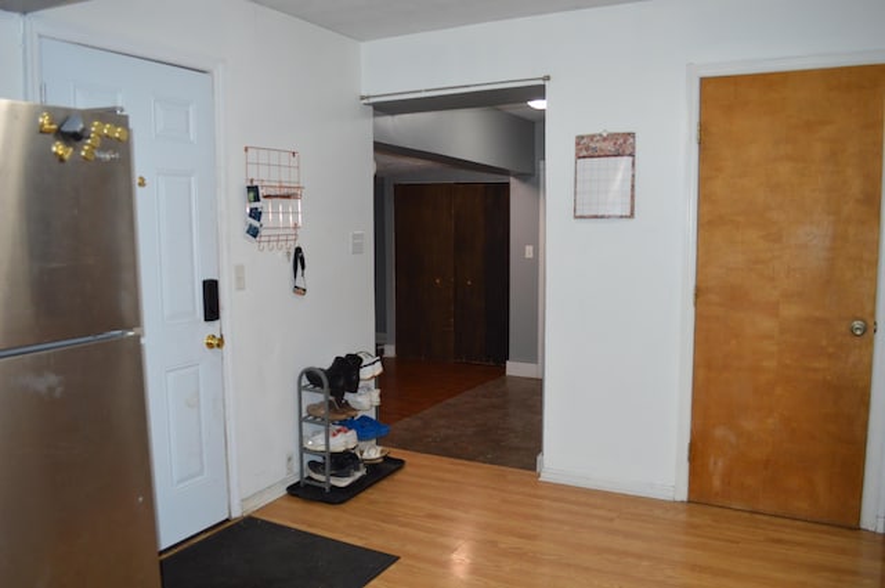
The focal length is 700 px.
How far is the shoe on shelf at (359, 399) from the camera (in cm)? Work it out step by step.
Endpoints: (345, 399), (375, 399)
Actual span ≈ 16.7 cm
Apparent span = 375 - 345 = 30 px
Distance from the camera = focal length * actual span / apparent span = 700 * 16.7 / 30 = 389.7 cm
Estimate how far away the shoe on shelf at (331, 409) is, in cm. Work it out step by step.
Endpoints: (306, 405), (357, 416)
Actual span ≈ 27.3 cm
Apparent span = sqrt((357 - 306)^2 + (416 - 405)^2) = 52 px
Distance from the camera = focal length * actual span / apparent span = 700 * 27.3 / 52 = 367.5 cm
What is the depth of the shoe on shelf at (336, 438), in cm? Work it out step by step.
Endpoints: (303, 441), (358, 441)
Actual span ≈ 28.9 cm
Apparent span = 358 - 303 = 55 px
Distance from the camera = focal length * actual span / apparent span = 700 * 28.9 / 55 = 367.8 cm
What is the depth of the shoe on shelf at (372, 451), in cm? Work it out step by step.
Endpoints: (356, 451), (388, 451)
Actual span ≈ 17.8 cm
Apparent span = 388 - 356 = 32 px
Distance from the camera = focal length * actual span / apparent span = 700 * 17.8 / 32 = 389.4 cm
